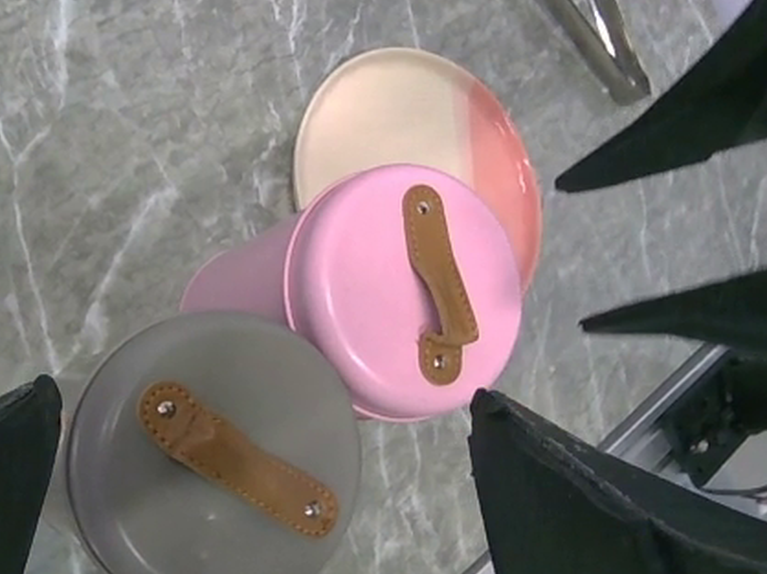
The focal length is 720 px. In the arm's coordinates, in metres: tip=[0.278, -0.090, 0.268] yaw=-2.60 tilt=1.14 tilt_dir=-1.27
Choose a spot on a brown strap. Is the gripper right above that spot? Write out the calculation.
Brown strap: at (189, 431)
Where the gripper would land: (148, 420)
Error right in the picture ≈ 0.013 m
Error up in the picture ≈ -0.003 m
Picture right, in the arm's axes = (cos(yaw), sin(yaw)) = (cos(-2.60), sin(-2.60)) = (-0.857, -0.516)
Picture up, in the arm's axes = (-sin(yaw), cos(yaw)) = (0.516, -0.857)
Move = error right * picture right + error up * picture up = 0.013 * (-0.857, -0.516) + (-0.003) * (0.516, -0.857) = (-0.013, -0.004) m
Goal = tip + move = (0.278, -0.090) + (-0.013, -0.004) = (0.265, -0.094) m
Distance to move = sqrt((-0.013)^2 + (-0.004)^2) = 0.014 m
Lined up (within 0.02 m)? 0.014 < 0.02, so yes
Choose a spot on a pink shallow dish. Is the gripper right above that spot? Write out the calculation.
Pink shallow dish: at (397, 105)
Where the gripper would land: (148, 420)
Error right in the picture ≈ 0.209 m
Error up in the picture ≈ 0.233 m
Picture right, in the arm's axes = (cos(yaw), sin(yaw)) = (cos(-2.60), sin(-2.60)) = (-0.857, -0.516)
Picture up, in the arm's axes = (-sin(yaw), cos(yaw)) = (0.516, -0.857)
Move = error right * picture right + error up * picture up = 0.209 * (-0.857, -0.516) + 0.233 * (0.516, -0.857) = (-0.059, -0.308) m
Goal = tip + move = (0.278, -0.090) + (-0.059, -0.308) = (0.219, -0.398) m
Distance to move = sqrt((-0.059)^2 + (-0.308)^2) = 0.314 m
Lined up (within 0.02 m)? 0.314 >= 0.02, so no
